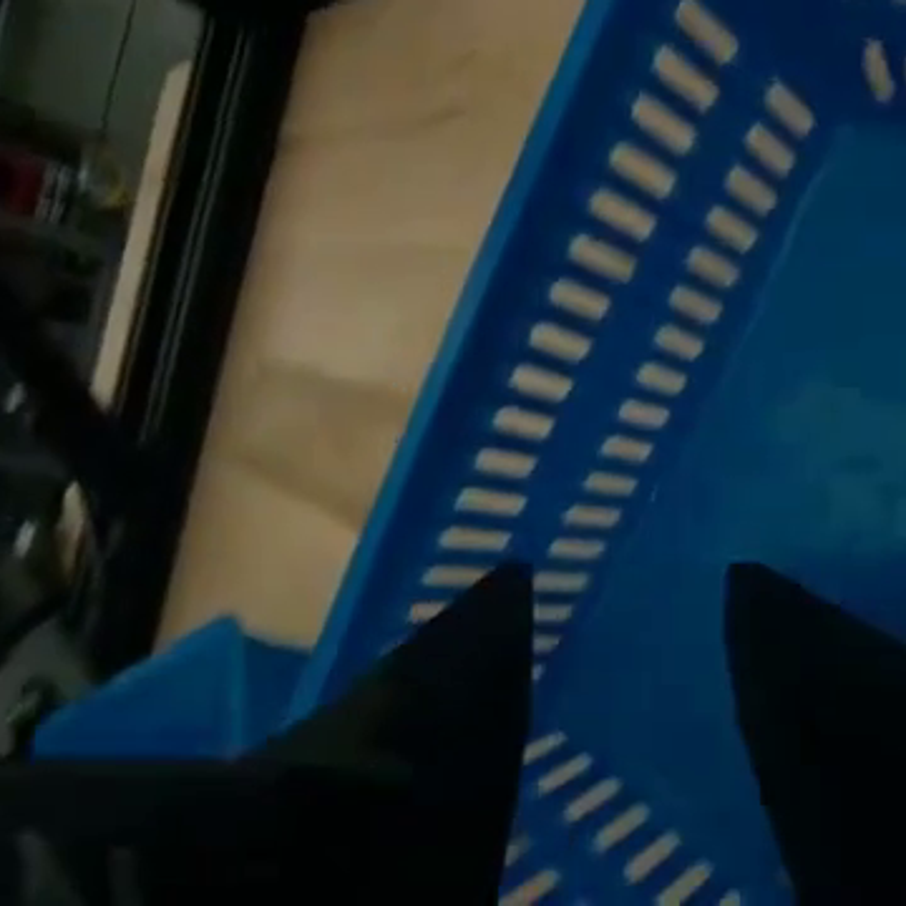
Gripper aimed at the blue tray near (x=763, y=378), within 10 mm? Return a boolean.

False

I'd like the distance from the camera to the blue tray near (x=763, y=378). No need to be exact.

The blue tray near (x=763, y=378) sits about 157 mm away.

